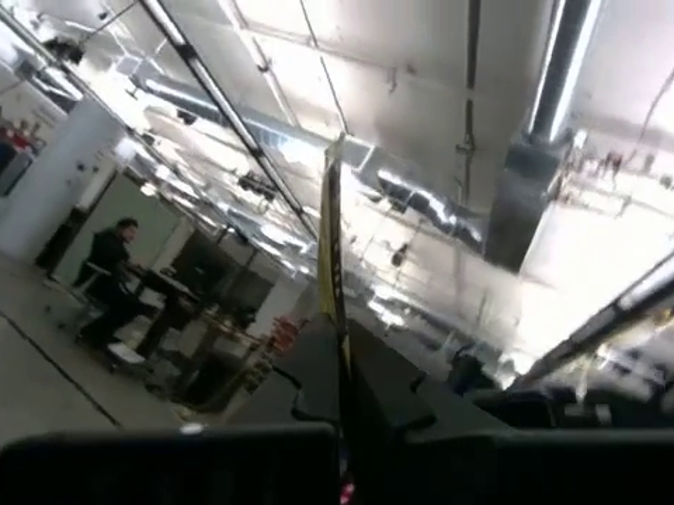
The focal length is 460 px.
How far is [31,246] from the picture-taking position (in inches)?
189.46

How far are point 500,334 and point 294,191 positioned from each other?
9.068ft

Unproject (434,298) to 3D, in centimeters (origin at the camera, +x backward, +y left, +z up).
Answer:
(-532.6, -110.2, -52.5)

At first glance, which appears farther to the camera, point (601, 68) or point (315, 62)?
point (315, 62)

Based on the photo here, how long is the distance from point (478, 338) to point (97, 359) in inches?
155.59

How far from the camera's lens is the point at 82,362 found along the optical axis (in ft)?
11.853

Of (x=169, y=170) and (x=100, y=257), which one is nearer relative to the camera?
(x=100, y=257)

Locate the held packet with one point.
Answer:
(332, 253)

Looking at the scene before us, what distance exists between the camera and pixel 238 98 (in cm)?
454.5

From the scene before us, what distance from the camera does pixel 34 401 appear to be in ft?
8.588

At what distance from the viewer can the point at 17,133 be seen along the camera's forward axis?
15.410 ft

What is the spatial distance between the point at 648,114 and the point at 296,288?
11.952 ft

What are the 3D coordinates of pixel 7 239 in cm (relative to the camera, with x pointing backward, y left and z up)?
(-469.4, 363.8, 14.8)

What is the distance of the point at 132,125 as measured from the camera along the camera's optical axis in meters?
5.205

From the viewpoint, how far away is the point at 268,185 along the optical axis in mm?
5260

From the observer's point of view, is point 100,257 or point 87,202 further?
point 87,202

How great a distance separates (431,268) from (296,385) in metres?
5.179

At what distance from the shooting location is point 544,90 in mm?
2197
